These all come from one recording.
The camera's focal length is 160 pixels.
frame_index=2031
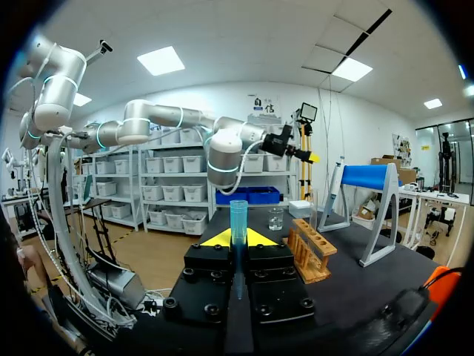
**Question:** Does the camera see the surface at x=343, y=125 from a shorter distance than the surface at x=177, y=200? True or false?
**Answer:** false

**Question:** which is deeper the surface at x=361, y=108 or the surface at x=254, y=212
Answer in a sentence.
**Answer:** Of the surface at x=361, y=108 and the surface at x=254, y=212, the more remote from the camera is the surface at x=361, y=108.

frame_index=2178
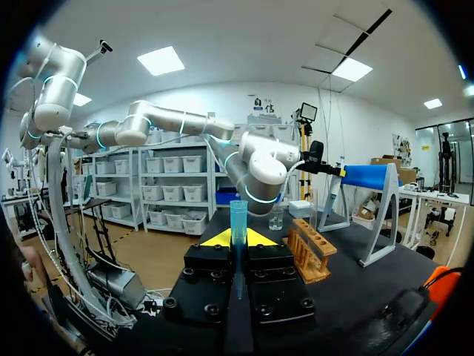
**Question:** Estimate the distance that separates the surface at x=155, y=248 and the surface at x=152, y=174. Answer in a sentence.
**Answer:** The surface at x=155, y=248 and the surface at x=152, y=174 sit about 3.5 feet from each other.

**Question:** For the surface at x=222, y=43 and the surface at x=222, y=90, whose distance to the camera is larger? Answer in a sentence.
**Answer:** Between the surface at x=222, y=43 and the surface at x=222, y=90, the one lying at greater depth is the surface at x=222, y=90.

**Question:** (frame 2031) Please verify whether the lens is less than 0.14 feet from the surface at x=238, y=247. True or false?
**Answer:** false

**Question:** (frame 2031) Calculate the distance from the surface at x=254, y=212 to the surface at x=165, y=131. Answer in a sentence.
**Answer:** The straight-line distance between the surface at x=254, y=212 and the surface at x=165, y=131 is 6.2 feet.

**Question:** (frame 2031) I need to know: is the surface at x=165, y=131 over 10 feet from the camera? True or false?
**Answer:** false

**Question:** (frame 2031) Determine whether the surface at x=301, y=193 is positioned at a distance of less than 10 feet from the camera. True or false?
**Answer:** true

